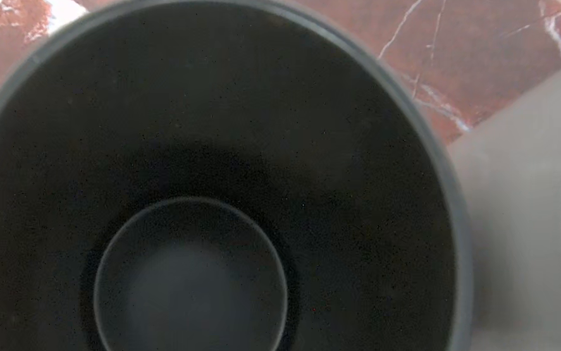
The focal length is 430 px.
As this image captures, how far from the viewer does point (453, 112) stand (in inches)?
8.09

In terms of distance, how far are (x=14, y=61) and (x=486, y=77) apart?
20.2cm

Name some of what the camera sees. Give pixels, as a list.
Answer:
- black mug [194,272]

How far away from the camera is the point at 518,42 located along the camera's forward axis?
0.221 metres

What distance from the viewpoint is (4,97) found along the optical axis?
0.061 meters

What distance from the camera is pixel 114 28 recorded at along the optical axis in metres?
0.072

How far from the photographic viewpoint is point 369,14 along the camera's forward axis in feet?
0.691

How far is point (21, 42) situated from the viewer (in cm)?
17.4

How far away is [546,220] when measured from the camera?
70mm

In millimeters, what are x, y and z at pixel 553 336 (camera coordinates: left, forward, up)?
(-39, 69, -23)

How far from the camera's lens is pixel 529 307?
0.235ft

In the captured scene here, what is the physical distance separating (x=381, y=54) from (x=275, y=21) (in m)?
0.137

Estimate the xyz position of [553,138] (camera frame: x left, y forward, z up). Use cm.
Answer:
(-4.0, 7.5, 0.4)
